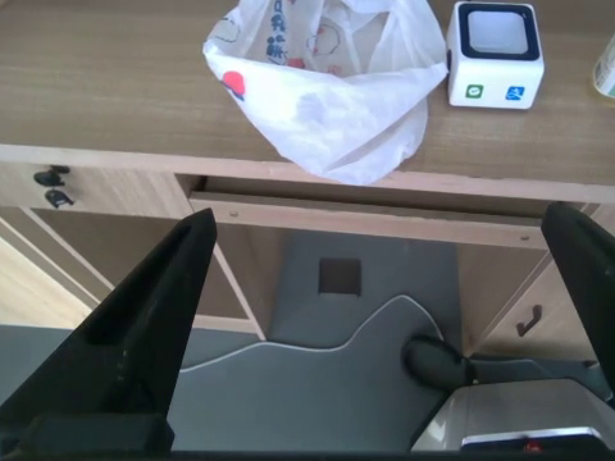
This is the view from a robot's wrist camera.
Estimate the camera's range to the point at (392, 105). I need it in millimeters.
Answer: Depth: 429 millimeters.
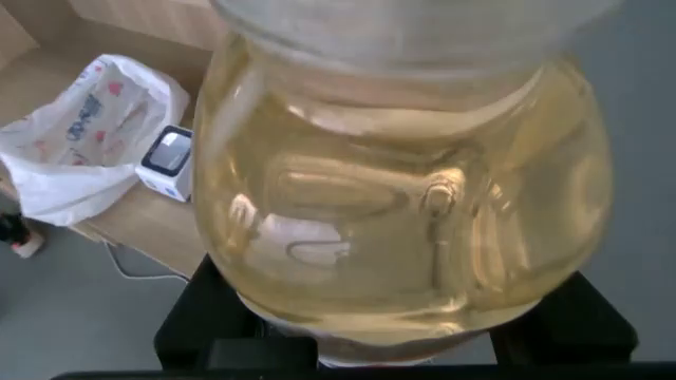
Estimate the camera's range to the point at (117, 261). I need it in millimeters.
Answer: Depth: 1373 millimeters.
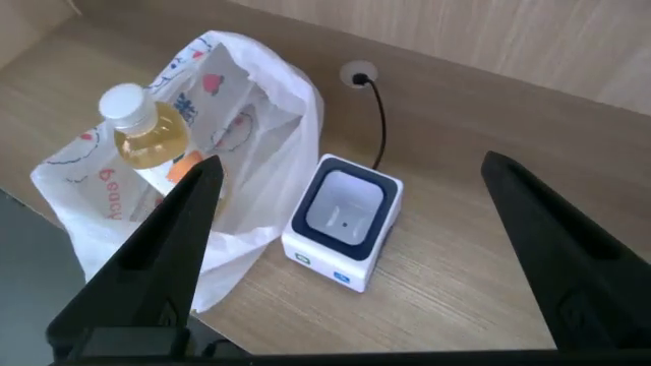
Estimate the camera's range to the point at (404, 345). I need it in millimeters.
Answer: Depth: 330 millimeters.
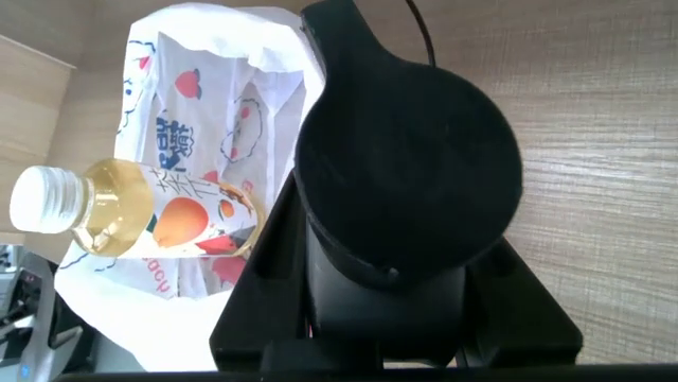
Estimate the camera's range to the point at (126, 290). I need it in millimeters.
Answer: Depth: 324 millimeters.
